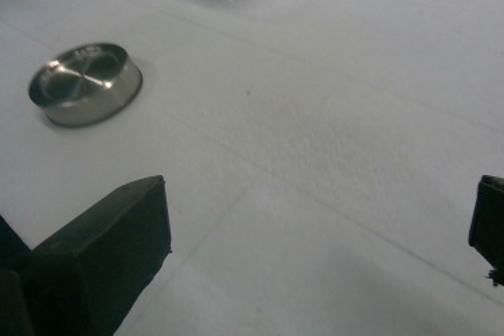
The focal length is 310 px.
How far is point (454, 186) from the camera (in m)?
0.160
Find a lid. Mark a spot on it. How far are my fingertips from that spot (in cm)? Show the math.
Where the fingertips would meet: at (314, 185), depth ≈ 11.2 cm
Lid: at (84, 83), depth ≈ 21.3 cm
Ahead = object depth − fingertip depth = 21.3 − 11.2 = 10.1 cm
Right of the fingertips ≈ -15.4 cm
Down from the fingertips ≈ -6.6 cm
Total distance = √(ahead² + right² + down²) = √(10.1² + (-15.4)² + (-6.6)²) = 19.6 cm
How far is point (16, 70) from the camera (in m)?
0.262
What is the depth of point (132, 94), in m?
0.223
